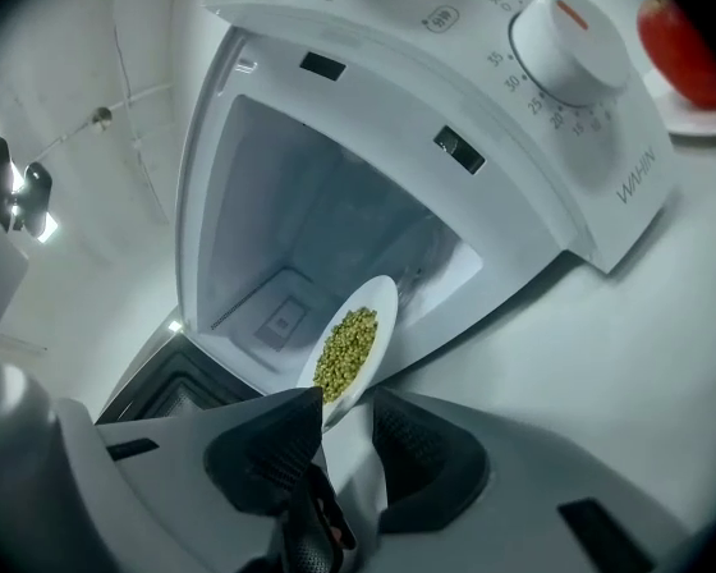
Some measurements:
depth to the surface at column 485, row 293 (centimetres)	10.7
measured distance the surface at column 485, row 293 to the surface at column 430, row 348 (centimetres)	5.7
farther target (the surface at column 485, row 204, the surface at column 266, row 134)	surface at column 266, row 134
